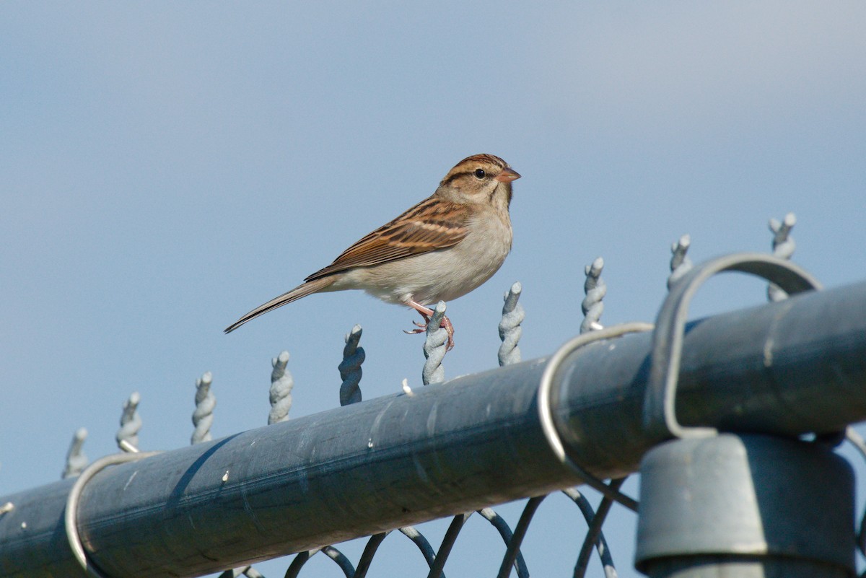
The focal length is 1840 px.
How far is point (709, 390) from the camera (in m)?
0.319
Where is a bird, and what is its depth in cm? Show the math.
Location: (425, 247)
Opposite edges: (225, 330), (519, 177)
Apparent span = sqrt((519 - 225)**2 + (330 - 177)**2) = 331 px
Physical span ~ 12.7 cm
Depth = focal length * physical span / apparent span = 1840 * 12.7 / 331 = 70.6 cm
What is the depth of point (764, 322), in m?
0.317
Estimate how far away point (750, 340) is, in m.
0.317
